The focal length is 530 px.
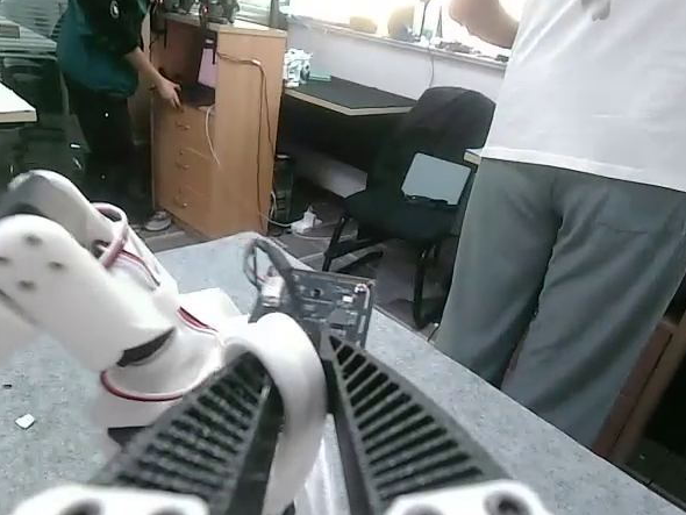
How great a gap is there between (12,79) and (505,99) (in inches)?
83.55

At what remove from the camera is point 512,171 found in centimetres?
83.0

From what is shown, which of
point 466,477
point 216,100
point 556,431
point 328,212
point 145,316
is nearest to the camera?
point 466,477

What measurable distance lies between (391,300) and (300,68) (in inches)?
42.69

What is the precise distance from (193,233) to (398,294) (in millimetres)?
884

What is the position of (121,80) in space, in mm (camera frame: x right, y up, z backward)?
(-829, 662, -1973)

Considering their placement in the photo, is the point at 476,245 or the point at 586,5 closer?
the point at 586,5

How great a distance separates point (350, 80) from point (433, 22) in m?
0.485

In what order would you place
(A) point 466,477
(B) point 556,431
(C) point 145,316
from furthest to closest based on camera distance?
(B) point 556,431 → (C) point 145,316 → (A) point 466,477

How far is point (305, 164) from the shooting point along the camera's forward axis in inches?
104.77

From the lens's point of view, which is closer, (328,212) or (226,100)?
(226,100)

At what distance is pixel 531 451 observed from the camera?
0.527 meters

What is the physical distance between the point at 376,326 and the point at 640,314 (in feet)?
1.360

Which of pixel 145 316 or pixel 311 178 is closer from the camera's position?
pixel 145 316

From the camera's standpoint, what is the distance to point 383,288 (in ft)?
6.773

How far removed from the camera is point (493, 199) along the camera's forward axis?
2.852 ft

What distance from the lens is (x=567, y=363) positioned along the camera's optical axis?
865 mm

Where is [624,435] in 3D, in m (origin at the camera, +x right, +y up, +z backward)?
(0.664, -0.419, -1.252)

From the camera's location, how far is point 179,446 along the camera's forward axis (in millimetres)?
92

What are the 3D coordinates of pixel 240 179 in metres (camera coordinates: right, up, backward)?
(-0.412, 0.312, -2.106)

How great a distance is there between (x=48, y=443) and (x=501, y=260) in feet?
2.277

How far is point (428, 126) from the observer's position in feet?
6.173

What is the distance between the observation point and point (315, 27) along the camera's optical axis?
2.510 metres
